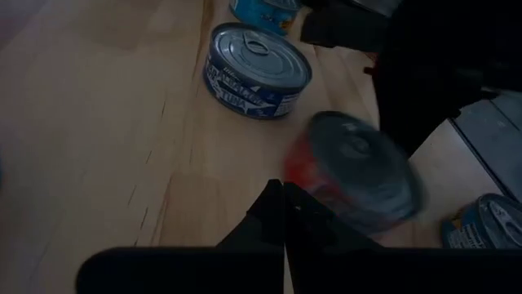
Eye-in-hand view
The camera sees the blue-labelled tin at <265, 13> at a depth of 29.6 centimeters.
The camera's distance to the blue-sided tin at <256, 70> comes out to 19.1 centimeters.
Measured across, the blue-sided tin at <256, 70> comes to 7.4 centimeters.
